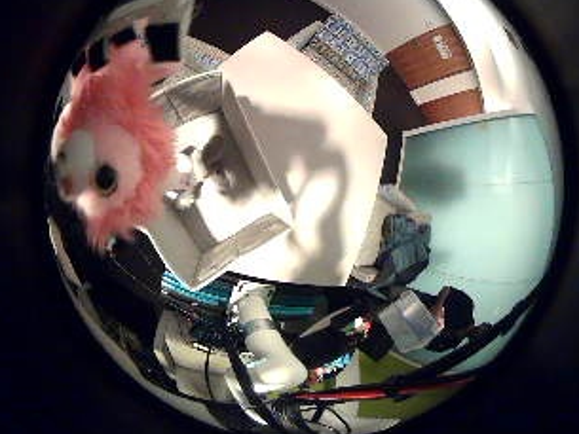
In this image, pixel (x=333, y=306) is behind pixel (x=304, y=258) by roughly 134.4cm.
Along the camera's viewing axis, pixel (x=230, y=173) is 34.4cm out.
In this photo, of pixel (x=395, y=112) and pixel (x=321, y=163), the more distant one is pixel (x=395, y=112).
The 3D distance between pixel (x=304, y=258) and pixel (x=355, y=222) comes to 26.5cm.
